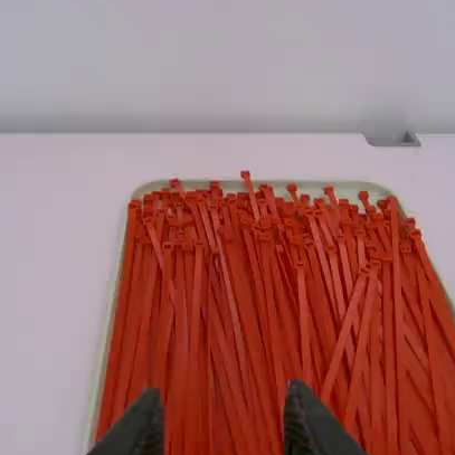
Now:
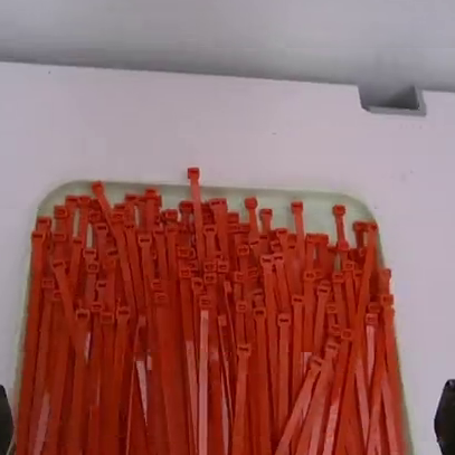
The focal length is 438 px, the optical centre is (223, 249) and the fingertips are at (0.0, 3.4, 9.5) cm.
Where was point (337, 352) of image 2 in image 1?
[380, 268]
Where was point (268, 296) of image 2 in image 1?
[315, 234]
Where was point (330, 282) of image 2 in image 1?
[364, 229]
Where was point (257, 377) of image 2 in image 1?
[315, 284]
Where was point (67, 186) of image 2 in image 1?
[151, 184]
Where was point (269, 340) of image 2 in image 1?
[321, 261]
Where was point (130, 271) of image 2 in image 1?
[202, 225]
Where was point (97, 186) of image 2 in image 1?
[175, 181]
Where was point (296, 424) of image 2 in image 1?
[355, 314]
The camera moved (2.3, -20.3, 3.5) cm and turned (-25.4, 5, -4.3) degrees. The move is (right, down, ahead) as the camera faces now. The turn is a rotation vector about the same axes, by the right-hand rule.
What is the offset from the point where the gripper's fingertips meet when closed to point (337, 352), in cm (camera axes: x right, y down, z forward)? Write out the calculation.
Match in image 1: (380, 268)
Lens distortion: small
Without the rotation = (380, 268) rotated by (25.4, -5, 4.3) degrees = (353, 78)
Disparity in y = 78 − 352 = -274 px
Pixels from centre = 78 − 249 = -171 px
Depth = (focal length × move down − pixels from centre × move ahead) ÷ disparity = (438 × (-20.3) − (-171) × 3.5) ÷ (-274) = (-8891.4 − (-598.5)) ÷ (-274) = -8292.9 ÷ (-274) = 30.3 cm
Right of the camera = (x − centre x) × depth ÷ focal length = (337 − 223) × 30.3 ÷ 438 = 7.9 cm
Down from the camera = (y − centre y) × depth ÷ focal length = (352 − 249) × 30.3 ÷ 438 = 7.1 cm
Offset = (right, down, depth) − fingertips = (7.9, 7.1, 30.3) − (0.0, 3.4, 9.5) = (7.9, 3.7, 20.8) cm
Between the fingers? no
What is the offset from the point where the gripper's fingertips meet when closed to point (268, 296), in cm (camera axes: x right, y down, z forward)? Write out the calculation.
Match in image 1: (315, 234)
Lens distortion: small
Without the rotation = (315, 234) rotated by (25.4, -5, 4.3) degrees = (293, 31)
Disparity in y = 31 − 296 = -265 px
Pixels from centre = 31 − 249 = -218 px
Depth = (focal length × move down − pixels from centre × move ahead) ÷ disparity = (438 × (-20.3) − (-218) × 3.5) ÷ (-265) = (-8891.4 − (-763)) ÷ (-265) = -8128.4 ÷ (-265) = 30.7 cm
Right of the camera = (x − centre x) × depth ÷ focal length = (268 − 223) × 30.7 ÷ 438 = 3.2 cm
Down from the camera = (y − centre y) × depth ÷ focal length = (296 − 249) × 30.7 ÷ 438 = 3.3 cm
Offset = (right, down, depth) − fingertips = (3.2, 3.3, 30.7) − (0.0, 3.4, 9.5) = (3.2, -0.1, 21.2) cm
Between the fingers? no
